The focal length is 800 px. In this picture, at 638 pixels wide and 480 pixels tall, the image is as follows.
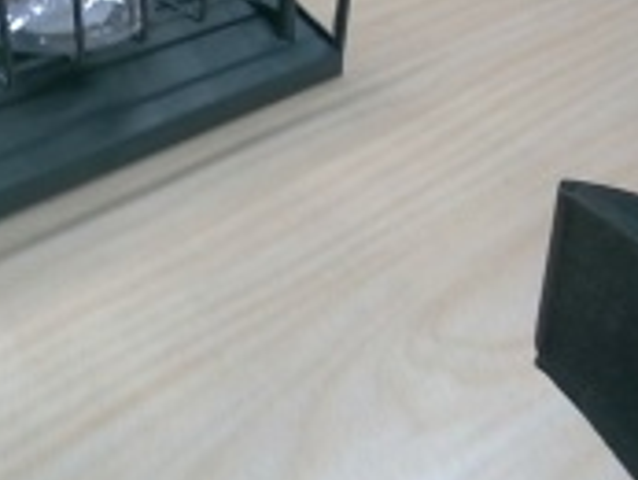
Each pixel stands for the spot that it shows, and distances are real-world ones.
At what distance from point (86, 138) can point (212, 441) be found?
0.129m

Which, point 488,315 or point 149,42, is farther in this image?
point 149,42

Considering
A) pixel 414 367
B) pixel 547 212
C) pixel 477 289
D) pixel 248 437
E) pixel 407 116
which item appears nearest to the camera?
pixel 248 437

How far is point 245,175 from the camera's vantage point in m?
0.301

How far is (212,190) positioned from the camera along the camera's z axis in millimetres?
292

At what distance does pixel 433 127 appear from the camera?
0.340 m

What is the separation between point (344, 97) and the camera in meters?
0.352

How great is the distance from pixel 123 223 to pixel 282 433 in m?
0.098

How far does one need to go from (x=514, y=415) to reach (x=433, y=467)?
30 millimetres

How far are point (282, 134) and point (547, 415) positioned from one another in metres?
0.148

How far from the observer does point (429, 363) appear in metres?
0.241

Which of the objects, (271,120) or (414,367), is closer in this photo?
(414,367)

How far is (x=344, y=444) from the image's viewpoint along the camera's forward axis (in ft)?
0.709

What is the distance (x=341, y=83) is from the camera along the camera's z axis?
361 mm

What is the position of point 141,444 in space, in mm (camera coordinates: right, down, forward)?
(-46, 53, 207)

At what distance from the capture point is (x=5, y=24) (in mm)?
237

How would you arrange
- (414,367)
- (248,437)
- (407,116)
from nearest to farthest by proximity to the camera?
(248,437) → (414,367) → (407,116)

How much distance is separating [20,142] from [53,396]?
0.341ft

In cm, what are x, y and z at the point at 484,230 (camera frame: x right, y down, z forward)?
(5.5, -0.4, 29.1)

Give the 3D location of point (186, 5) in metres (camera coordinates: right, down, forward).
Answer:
(-0.058, -0.103, 0.341)

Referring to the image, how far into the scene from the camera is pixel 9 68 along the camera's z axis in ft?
0.843

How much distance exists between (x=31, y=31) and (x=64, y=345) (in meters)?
0.108
